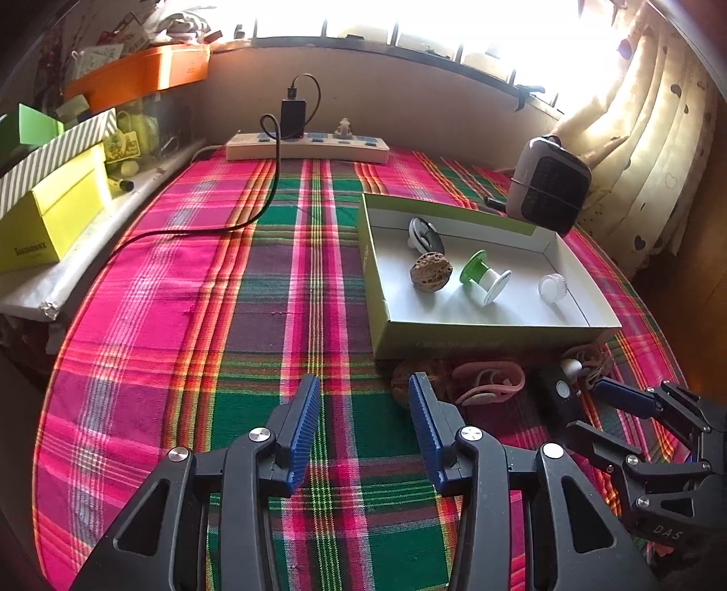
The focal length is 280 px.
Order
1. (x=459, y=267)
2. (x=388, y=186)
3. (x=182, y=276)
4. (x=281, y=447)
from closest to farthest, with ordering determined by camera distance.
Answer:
(x=281, y=447), (x=182, y=276), (x=459, y=267), (x=388, y=186)

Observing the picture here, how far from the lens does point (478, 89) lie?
16.46 inches

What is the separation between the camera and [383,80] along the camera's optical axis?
41.4cm

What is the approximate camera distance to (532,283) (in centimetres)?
24.7

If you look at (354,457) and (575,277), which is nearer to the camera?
(354,457)

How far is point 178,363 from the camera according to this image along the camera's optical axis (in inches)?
5.46

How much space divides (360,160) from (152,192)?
0.312m

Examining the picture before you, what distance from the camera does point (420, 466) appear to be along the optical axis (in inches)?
4.96

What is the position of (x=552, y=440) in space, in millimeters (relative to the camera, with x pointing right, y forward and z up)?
(124, 138, -86)

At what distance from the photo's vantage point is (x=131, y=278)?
17.1 centimetres

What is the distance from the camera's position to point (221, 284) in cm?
18.4

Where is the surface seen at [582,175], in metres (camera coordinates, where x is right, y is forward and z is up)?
(0.294, 0.257, 0.179)

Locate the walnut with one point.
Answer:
(402,382)

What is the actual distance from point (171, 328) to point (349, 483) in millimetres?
143

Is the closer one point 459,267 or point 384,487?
point 384,487

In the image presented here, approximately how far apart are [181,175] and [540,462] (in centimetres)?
46.4

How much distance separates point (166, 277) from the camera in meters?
0.178

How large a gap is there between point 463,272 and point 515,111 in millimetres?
541
